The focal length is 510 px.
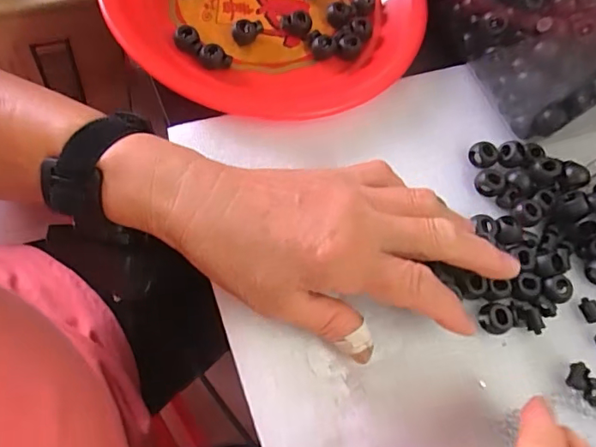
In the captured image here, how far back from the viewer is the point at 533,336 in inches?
12.44

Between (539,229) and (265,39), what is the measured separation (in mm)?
222

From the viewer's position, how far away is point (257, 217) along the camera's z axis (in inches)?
9.84

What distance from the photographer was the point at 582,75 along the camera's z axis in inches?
13.28

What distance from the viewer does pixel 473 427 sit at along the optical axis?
28.9 cm

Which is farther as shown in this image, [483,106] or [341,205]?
[483,106]

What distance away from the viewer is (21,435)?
0.808 feet

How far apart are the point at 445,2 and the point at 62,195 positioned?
300 mm

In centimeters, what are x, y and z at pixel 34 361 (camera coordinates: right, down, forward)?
(-15.1, 7.9, 28.6)

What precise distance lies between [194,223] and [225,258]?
2.3 cm

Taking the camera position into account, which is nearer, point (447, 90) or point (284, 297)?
point (284, 297)

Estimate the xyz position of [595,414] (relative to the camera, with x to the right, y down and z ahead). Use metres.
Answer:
(0.162, 0.104, 0.304)

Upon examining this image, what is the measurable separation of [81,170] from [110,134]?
2.6cm

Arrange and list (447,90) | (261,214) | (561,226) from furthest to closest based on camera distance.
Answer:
(447,90) > (561,226) > (261,214)

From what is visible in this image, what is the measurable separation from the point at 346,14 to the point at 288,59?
5.8 centimetres

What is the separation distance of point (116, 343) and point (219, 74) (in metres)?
0.24

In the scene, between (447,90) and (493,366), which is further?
(447,90)

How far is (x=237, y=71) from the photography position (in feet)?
1.15

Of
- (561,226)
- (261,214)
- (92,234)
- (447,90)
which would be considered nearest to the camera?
(261,214)

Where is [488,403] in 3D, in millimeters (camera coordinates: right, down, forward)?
(102, 97, 295)

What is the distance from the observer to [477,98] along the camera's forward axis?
0.37 metres

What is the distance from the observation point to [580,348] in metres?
0.32

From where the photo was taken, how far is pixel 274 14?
1.213 feet
